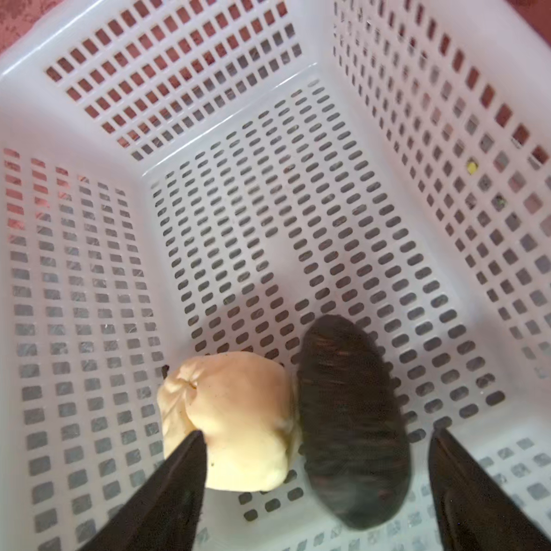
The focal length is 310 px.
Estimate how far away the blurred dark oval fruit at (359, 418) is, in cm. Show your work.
Physical span ≈ 4.7 cm
Edges: (301, 434), (400, 408)
Span in the image = √((400 − 301)² + (434 − 408)²) = 102 px
Distance from the camera = focal length × physical span / span in the image = 310 × 4.7 / 102 = 14.3 cm
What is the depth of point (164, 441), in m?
0.166
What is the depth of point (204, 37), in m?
0.222
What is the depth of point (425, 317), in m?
0.192
